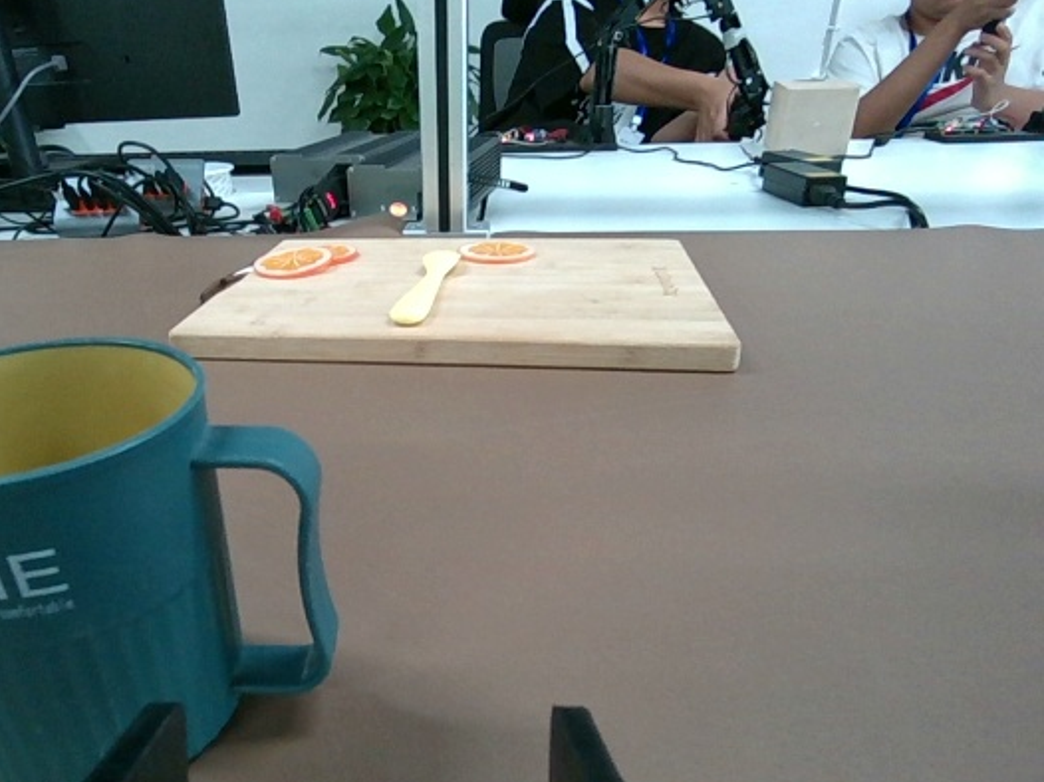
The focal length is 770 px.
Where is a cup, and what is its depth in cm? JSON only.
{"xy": [26, 487], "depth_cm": 14.8}
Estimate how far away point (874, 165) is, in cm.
100.9
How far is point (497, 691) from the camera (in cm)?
22.4
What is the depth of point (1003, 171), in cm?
92.8
